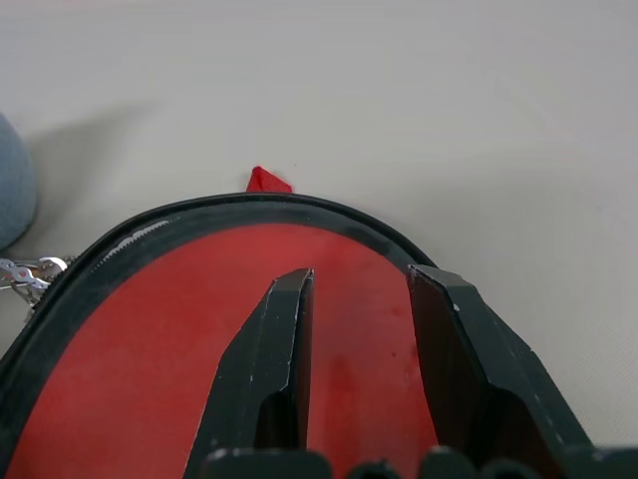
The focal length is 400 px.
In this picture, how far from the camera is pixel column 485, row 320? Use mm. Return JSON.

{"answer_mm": 71}

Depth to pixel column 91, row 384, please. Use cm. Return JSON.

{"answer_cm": 13.1}

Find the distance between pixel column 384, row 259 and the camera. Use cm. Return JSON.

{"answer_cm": 13.8}

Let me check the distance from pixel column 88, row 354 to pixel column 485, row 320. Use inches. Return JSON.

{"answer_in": 5.1}

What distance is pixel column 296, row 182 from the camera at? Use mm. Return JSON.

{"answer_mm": 187}

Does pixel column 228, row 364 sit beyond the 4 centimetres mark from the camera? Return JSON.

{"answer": true}

